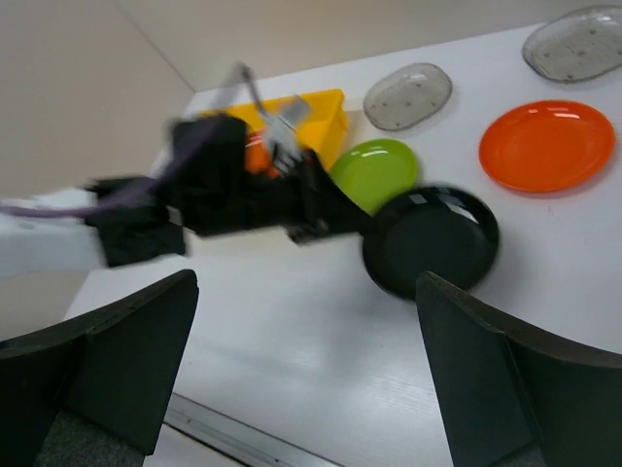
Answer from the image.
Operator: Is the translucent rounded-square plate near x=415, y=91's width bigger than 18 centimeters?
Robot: No
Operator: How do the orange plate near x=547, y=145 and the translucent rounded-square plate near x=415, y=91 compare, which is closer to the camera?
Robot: The orange plate
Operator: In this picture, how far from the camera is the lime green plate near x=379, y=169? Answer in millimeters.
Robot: 600 millimeters
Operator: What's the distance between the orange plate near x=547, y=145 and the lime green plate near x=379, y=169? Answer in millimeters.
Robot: 231 millimeters
